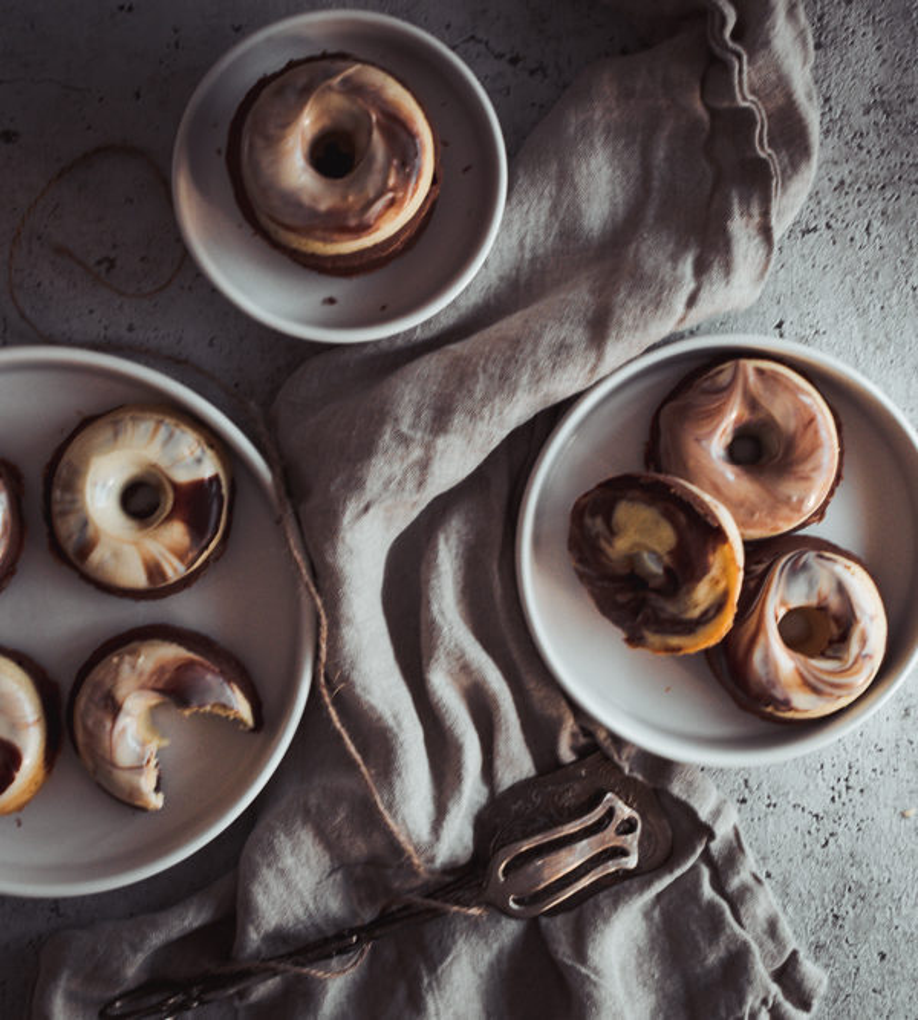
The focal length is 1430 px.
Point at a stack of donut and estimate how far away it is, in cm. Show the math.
Location: (736, 545)
Edges: (681, 380), (800, 719)
Apparent size = sqrt((800 - 681)^2 + (719 - 380)^2) = 359 px
Actual size ≈ 14.3 cm
Depth = focal length * actual size / apparent size = 1430 * 14.3 / 359 = 57.0 cm
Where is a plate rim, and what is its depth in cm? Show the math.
Location: (438, 295)
Edges: (319, 11), (364, 341)
Apparent size = sqrt((364 - 319)^2 + (341 - 11)^2) = 333 px
Actual size ≈ 13.1 cm
Depth = focal length * actual size / apparent size = 1430 * 13.1 / 333 = 56.3 cm
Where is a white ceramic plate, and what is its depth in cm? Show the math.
Location: (415, 265)
Edges: (188, 246), (494, 121)
Apparent size = sqrt((494 - 188)^2 + (246 - 121)^2) = 331 px
Actual size ≈ 13.2 cm
Depth = focal length * actual size / apparent size = 1430 * 13.2 / 331 = 57.0 cm
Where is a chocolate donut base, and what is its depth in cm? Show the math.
Location: (303, 257)
Edges: (239, 106), (395, 256)
Apparent size = sqrt((395 - 239)^2 + (256 - 106)^2) = 216 px
Actual size ≈ 8.6 cm
Depth = focal length * actual size / apparent size = 1430 * 8.6 / 216 = 56.9 cm
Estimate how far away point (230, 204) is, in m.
0.571
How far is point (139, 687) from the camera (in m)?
0.561
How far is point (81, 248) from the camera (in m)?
0.588
